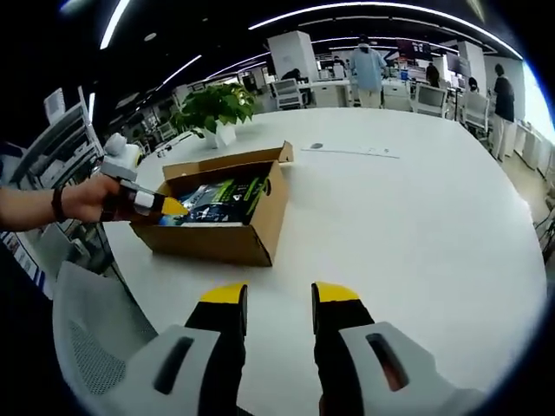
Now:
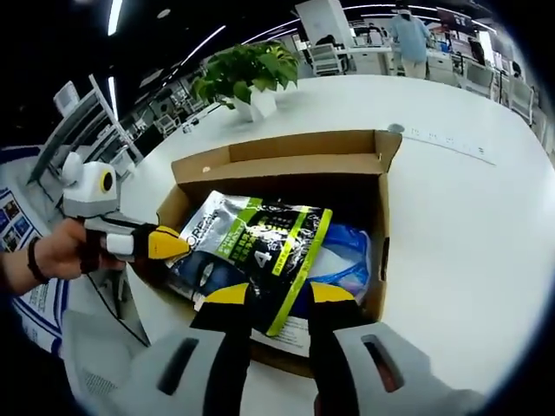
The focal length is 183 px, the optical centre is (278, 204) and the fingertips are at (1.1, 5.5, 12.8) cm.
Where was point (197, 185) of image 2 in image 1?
[178, 182]
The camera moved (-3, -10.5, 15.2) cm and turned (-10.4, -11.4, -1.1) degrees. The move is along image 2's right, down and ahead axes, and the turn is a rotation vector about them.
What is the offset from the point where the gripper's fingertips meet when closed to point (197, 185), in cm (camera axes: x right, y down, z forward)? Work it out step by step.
In image 1: (178, 182)
Lens distortion: too large to triangulate
Depth by eye: about 25.0 cm
Right of the camera: about -11.9 cm
Down from the camera: about -2.8 cm
From the fingertips = (right, down, depth) - fingertips = (-11.9, -2.8, 25.0) - (1.1, 5.5, 12.8) = (-13.0, -8.3, 12.2) cm
Would the fingertips close on that exact spot? no
